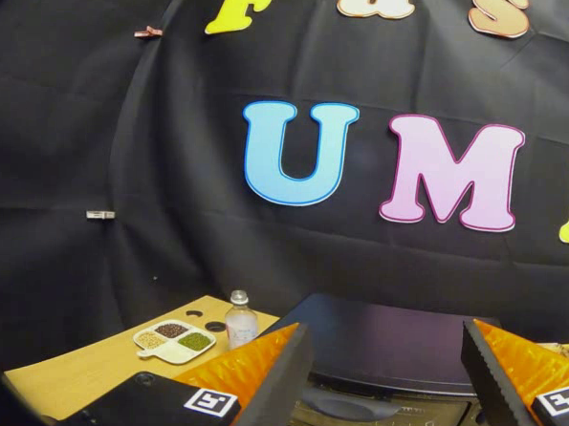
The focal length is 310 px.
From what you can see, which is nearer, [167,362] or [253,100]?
[167,362]

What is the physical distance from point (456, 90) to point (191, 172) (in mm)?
793

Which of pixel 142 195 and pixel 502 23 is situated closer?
pixel 502 23

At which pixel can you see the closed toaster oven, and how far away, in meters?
(382, 377), 0.276 meters

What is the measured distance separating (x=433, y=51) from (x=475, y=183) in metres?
0.451

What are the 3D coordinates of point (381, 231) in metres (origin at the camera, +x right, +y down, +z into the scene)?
(0.242, 0.056, 0.766)

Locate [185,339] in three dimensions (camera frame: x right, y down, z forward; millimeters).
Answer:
(-243, 313, 625)

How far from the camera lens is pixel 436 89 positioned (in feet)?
2.290

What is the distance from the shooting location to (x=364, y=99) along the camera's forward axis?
76.3 centimetres

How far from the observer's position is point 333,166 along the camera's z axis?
801mm

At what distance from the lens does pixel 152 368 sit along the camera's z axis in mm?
519

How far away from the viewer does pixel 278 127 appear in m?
0.839

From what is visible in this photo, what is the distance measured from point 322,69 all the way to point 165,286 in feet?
2.975

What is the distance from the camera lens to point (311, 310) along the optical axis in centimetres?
46.2

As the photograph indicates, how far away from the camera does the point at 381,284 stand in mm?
772

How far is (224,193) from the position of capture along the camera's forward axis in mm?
898

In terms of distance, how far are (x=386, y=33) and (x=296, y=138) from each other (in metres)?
0.440
